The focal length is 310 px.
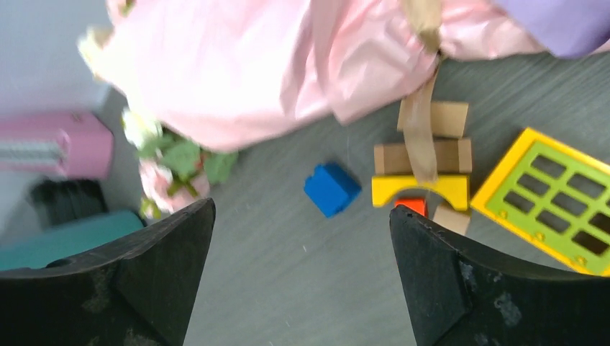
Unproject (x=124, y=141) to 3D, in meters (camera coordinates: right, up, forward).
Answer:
(-0.316, 0.056, 0.534)

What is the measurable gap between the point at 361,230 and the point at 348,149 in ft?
0.265

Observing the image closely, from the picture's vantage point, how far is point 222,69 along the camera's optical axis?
0.259 m

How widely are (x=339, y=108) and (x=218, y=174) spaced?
16.7cm

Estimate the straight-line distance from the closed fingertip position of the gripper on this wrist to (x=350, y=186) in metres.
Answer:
0.151

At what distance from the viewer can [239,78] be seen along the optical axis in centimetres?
25.5

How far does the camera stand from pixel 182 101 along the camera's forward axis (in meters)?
0.282

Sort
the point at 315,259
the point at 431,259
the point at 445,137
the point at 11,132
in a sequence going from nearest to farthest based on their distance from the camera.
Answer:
the point at 431,259, the point at 445,137, the point at 315,259, the point at 11,132

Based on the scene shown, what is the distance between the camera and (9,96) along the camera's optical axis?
48.6 cm

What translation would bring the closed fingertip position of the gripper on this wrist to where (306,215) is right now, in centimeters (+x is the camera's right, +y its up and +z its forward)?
(0.2, -2.9, 19.2)

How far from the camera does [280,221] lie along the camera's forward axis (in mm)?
363

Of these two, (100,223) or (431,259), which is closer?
(431,259)

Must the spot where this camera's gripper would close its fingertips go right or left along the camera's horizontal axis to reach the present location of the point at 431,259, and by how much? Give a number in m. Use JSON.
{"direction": "right", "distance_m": 0.043}

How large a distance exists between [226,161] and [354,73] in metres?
0.175

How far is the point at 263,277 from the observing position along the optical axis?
386mm

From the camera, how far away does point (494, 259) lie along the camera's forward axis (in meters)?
0.081

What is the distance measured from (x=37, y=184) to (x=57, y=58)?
216 millimetres

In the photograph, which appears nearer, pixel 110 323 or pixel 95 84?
pixel 110 323

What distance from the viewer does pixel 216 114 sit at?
0.278 meters

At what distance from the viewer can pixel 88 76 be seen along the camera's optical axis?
1.734 ft

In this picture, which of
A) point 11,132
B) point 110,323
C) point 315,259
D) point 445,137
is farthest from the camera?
point 11,132

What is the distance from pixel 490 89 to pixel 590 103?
61mm

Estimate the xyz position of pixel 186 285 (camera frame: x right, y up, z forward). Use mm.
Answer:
(-45, -42, 116)

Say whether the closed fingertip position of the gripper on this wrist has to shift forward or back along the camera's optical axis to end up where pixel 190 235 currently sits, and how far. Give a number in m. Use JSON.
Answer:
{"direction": "back", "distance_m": 0.030}

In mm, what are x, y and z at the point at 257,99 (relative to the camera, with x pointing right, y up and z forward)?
(-41, 62, 258)

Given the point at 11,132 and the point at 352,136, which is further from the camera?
the point at 11,132

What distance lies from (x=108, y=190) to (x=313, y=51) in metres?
0.517
